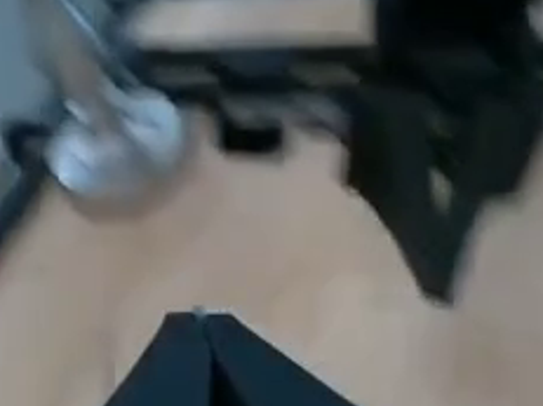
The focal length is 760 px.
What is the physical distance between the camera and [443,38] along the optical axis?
0.999 ft

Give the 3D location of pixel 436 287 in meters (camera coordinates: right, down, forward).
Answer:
(0.053, 0.028, 0.270)

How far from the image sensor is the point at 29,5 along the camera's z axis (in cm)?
55.0

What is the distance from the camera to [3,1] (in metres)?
3.059

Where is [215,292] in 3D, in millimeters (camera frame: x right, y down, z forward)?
(-43, 65, 556)

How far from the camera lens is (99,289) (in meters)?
0.585

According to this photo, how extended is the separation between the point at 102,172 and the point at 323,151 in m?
0.183

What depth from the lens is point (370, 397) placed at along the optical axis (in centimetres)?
47.1

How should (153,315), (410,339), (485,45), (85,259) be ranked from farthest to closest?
(85,259)
(153,315)
(410,339)
(485,45)

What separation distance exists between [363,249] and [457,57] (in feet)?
0.866

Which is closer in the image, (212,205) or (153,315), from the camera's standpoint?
(153,315)

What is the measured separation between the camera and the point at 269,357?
91 millimetres

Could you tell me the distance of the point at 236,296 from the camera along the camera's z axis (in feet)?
1.798

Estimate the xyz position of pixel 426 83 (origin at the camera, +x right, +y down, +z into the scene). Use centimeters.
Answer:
(5.5, -4.4, 29.9)

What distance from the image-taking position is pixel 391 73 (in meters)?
0.306

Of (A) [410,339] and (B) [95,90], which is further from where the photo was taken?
(B) [95,90]

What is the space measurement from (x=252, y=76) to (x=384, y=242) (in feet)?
0.728

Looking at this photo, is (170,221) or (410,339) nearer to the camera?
(410,339)

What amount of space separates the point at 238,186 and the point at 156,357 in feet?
1.777

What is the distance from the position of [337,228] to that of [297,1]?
1.004 feet

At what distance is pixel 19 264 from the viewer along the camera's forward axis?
24.70 inches

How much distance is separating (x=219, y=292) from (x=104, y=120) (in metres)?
0.186

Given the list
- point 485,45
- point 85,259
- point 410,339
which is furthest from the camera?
point 85,259
